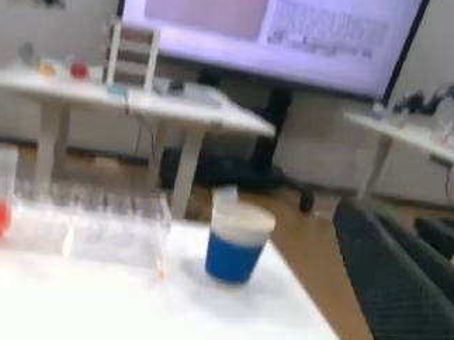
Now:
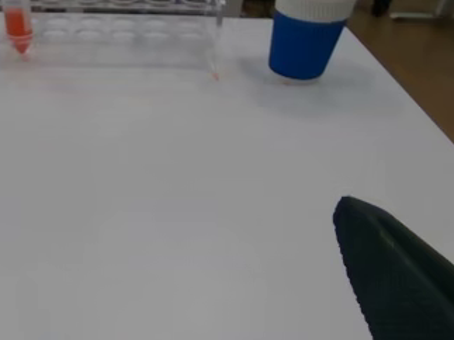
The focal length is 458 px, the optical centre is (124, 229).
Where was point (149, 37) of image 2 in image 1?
[108, 236]
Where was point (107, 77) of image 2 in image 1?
[69, 265]
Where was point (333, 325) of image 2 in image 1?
out of view
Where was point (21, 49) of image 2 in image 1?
out of view
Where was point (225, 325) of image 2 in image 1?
out of view
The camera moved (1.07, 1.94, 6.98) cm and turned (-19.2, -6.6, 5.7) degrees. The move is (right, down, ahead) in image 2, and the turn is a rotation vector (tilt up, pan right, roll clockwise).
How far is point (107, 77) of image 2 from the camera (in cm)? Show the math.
In image 1: (69, 265)
Lens distortion: small
Corrected for the turn = (69, 265) rotated by (19.2, 6.6, -5.7) degrees = (118, 112)
Parallax in y = 112 - 77 = 35 px
Pixels from centre = 112 - 229 = -117 px
Depth = (focal length · move down - pixels from centre · move ahead) / parallax = (458 · 1.94 - (-117) · 6.98) / 35 = (888.52 - (-816.66)) / 35 = 1705.18 / 35 = 48.7 cm
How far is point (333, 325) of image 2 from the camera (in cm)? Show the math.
In image 1: out of view, so can't triangulate
Depth by eye ≈ 26.7 cm
